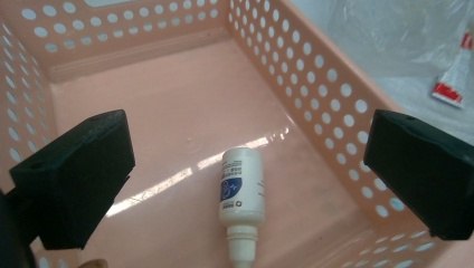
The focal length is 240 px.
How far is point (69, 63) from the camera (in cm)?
23.9
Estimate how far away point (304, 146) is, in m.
0.21
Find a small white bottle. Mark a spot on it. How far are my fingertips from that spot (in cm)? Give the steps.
Where the fingertips would meet: at (248, 123), depth: about 10.8 cm
Small white bottle: at (240, 189), depth: about 15.9 cm
Forward = object depth - fingertip depth = 15.9 - 10.8 = 5.1 cm
Right of the fingertips: about -0.2 cm
Down from the fingertips: about 4.1 cm
Distance = sqrt(forward^2 + right^2 + down^2) = sqrt(5.1^2 + (-0.2)^2 + 4.1^2) = 6.5 cm
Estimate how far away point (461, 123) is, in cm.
24.6
